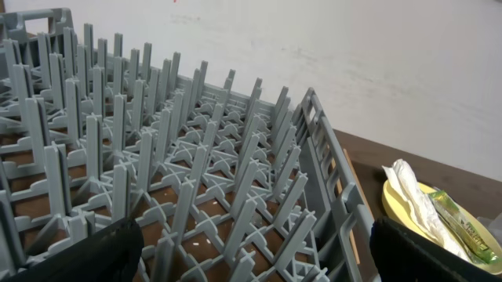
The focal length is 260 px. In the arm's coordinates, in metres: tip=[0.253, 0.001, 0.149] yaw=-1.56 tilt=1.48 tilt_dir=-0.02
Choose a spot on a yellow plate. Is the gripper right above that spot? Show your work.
Yellow plate: pixel (398, 212)
Going straight down, the gripper lands: below the picture
Gap right in the picture ≈ 0.295 m
Gap up in the picture ≈ 0.227 m
Picture right, in the arm's axes = (cos(yaw), sin(yaw)) = (cos(-1.56), sin(-1.56)) = (0.011, -1.000)
Picture up, in the arm's axes = (-sin(yaw), cos(yaw)) = (1.000, 0.011)
Move = gap right × picture right + gap up × picture up = 0.295 × (0.011, -1.000) + 0.227 × (1.000, 0.011) = (0.230, -0.293) m
New position = tip + move = (0.253, 0.001) + (0.230, -0.293) = (0.483, -0.292) m
Distance to move = √(0.230² + (-0.293)²) = 0.372 m
Lined up (within 0.02 m)? 0.372 ≥ 0.02, so no
